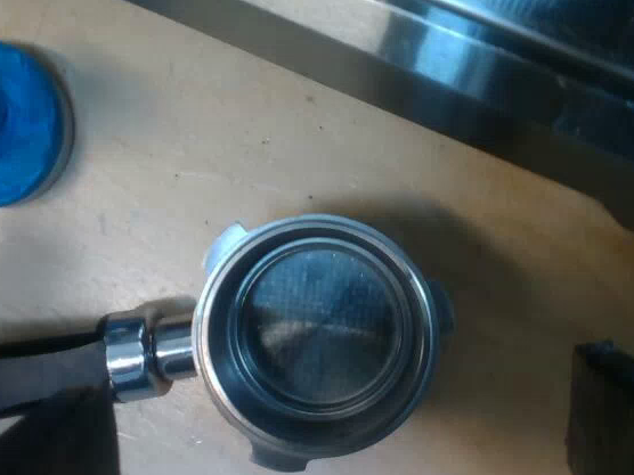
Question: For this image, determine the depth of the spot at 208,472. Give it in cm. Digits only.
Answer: 21.2

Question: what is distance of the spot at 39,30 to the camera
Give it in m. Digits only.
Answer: 0.218

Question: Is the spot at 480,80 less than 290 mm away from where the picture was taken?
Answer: yep

